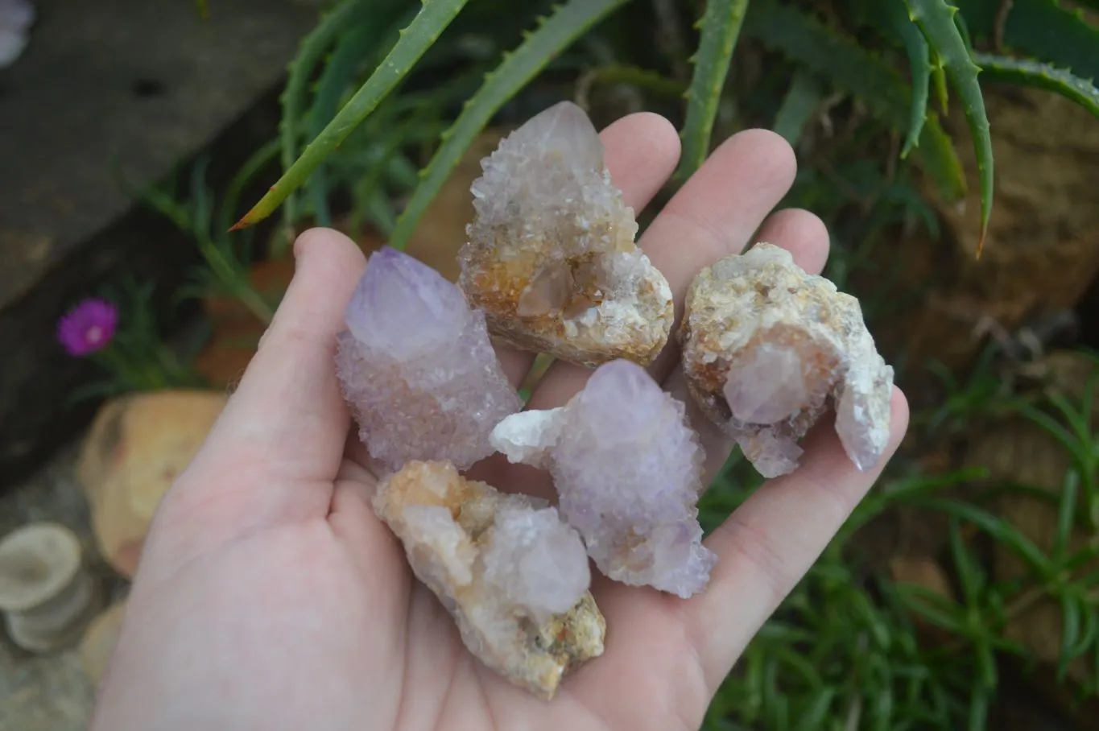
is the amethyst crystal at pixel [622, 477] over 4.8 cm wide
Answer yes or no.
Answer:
No.
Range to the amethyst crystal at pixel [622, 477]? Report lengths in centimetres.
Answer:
24.9
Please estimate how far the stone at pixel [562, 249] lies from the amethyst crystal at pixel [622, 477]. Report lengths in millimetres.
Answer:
49
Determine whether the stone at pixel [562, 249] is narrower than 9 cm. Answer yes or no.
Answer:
Yes.
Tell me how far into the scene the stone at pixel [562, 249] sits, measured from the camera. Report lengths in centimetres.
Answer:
26.8
